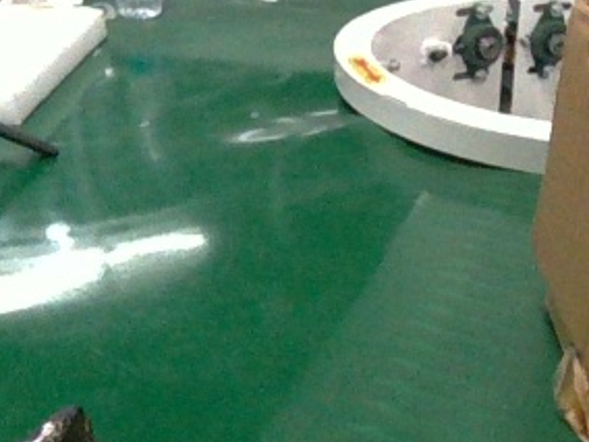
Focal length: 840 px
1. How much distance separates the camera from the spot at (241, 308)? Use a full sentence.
In camera coordinates, the spot at (241, 308) has a depth of 0.52 m.
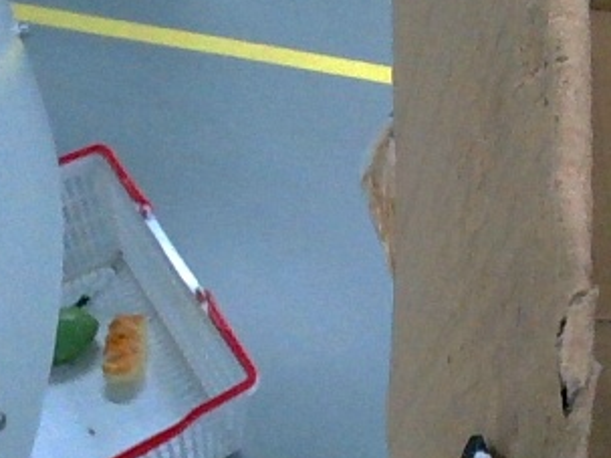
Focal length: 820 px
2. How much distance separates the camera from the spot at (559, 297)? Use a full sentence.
In camera coordinates, the spot at (559, 297) has a depth of 0.07 m.
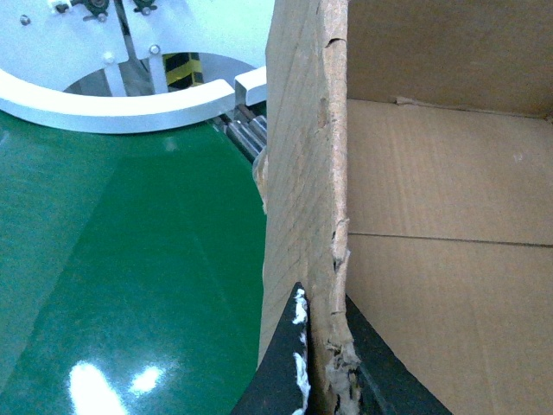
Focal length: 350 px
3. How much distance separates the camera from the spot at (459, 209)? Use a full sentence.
In camera coordinates, the spot at (459, 209) has a depth of 0.31 m.
